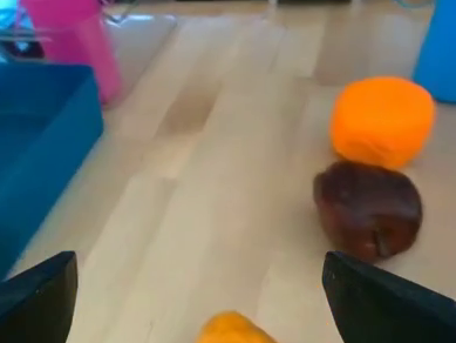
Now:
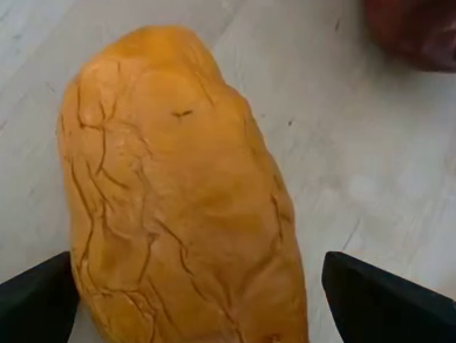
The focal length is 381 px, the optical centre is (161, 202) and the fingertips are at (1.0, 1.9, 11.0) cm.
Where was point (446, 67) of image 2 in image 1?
[377, 259]
